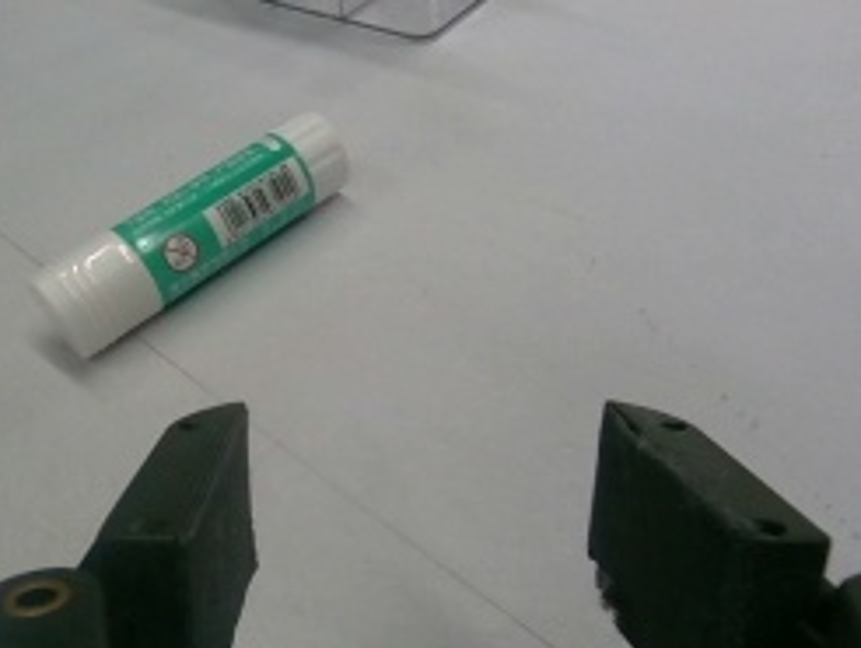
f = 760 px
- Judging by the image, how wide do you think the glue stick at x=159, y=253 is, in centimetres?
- 2.3 cm
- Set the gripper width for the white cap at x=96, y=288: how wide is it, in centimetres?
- 2.6 cm
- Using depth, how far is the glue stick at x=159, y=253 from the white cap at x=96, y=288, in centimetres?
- 1.9 cm
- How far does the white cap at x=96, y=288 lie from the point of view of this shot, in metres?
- 0.195 m
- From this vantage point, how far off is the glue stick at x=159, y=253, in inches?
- 7.9 in
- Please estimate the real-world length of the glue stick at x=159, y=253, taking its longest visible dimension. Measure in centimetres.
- 9.5 cm
